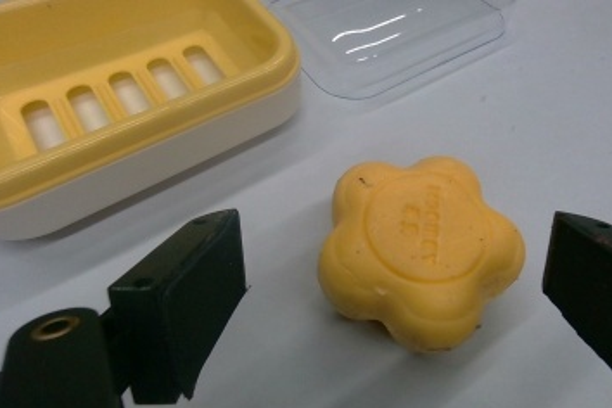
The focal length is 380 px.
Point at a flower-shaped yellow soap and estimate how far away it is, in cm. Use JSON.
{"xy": [422, 255], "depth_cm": 10.6}
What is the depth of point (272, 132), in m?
0.170
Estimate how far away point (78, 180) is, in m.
0.119
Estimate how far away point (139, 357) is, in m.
0.064
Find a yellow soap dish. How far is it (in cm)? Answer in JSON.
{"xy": [116, 71], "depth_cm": 17.0}
